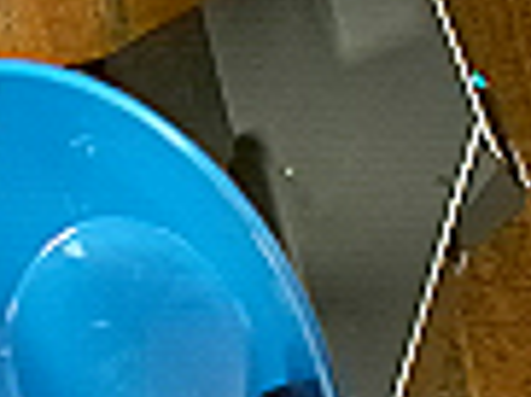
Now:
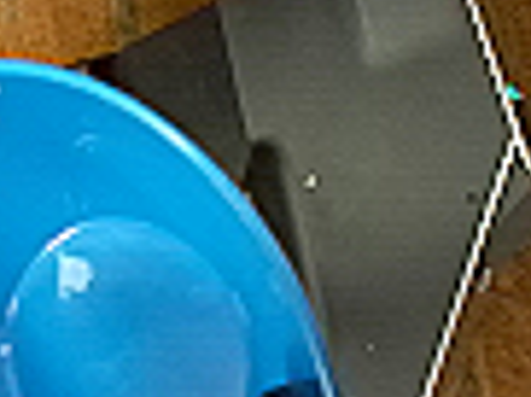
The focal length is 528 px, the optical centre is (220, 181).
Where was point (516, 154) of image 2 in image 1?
[481, 137]
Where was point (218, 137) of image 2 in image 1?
[202, 131]
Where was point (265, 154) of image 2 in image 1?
[247, 147]
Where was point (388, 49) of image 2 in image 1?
[360, 44]
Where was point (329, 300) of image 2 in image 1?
[311, 284]
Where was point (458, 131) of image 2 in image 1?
[427, 119]
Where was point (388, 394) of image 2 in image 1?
[368, 376]
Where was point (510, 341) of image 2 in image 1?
[494, 329]
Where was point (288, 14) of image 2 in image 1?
[267, 14]
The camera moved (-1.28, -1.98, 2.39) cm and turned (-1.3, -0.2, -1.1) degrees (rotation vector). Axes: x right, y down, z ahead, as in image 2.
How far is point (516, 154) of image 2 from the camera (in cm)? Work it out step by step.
Match in image 1: (481, 137)
Lens distortion: small
Without the rotation = (481, 137) rotated by (1.3, 0.2, 1.1) degrees = (485, 130)
Disparity in x = 485 - 516 = -31 px
Pixels from centre = 485 - 220 = 265 px
Depth = (focal length * move right - pixels from centre * move ahead) / disparity = (528 * (-1.28) - 265 * 2.39) / (-31) = (-675.84 - 633.35) / (-31) = -1309.19 / (-31) = 42.2 cm
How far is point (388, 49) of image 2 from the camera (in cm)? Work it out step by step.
Match in image 1: (360, 44)
Lens distortion: small
Without the rotation = (360, 44) rotated by (1.3, 0.2, 1.1) degrees = (366, 34)
Disparity in x = 366 - 388 = -22 px
Pixels from centre = 366 - 220 = 146 px
Depth = (focal length * move right - pixels from centre * move ahead) / disparity = (528 * (-1.28) - 146 * 2.39) / (-22) = (-675.84 - 348.94) / (-22) = -1024.78 / (-22) = 46.6 cm
